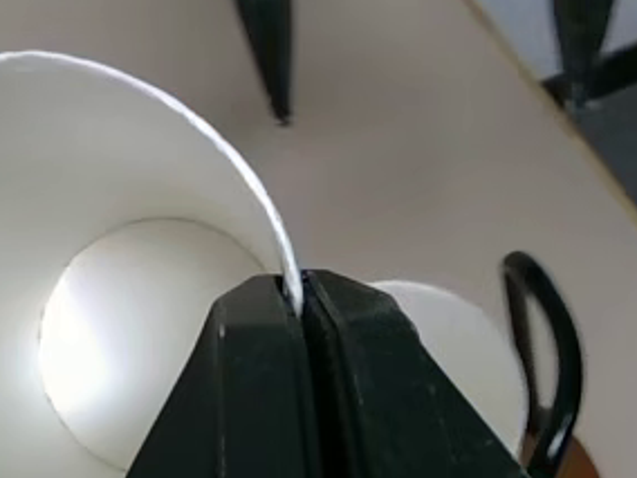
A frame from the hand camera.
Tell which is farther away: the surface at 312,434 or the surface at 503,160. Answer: the surface at 503,160
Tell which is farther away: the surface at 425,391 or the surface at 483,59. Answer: the surface at 483,59
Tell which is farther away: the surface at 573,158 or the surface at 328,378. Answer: the surface at 573,158
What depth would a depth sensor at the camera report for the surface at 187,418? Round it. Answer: 7 centimetres
